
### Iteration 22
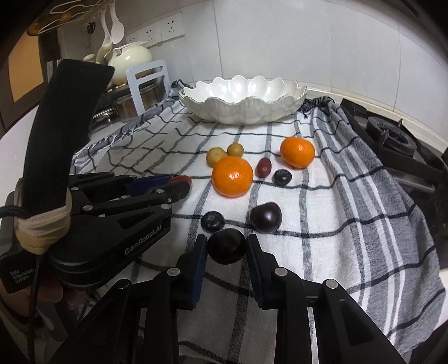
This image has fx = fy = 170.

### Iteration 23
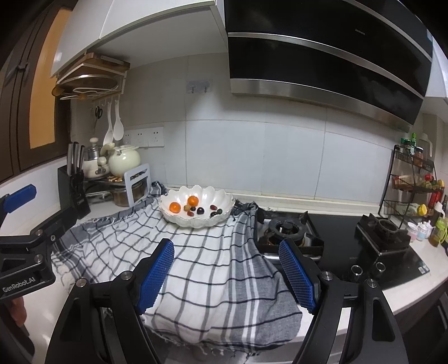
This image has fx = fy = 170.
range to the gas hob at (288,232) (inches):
19.4
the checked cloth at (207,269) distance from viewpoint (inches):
15.8
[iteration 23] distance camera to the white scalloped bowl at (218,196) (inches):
28.4
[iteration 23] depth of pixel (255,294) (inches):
12.6
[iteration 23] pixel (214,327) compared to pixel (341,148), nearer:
pixel (214,327)
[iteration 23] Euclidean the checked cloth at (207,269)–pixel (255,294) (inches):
5.4
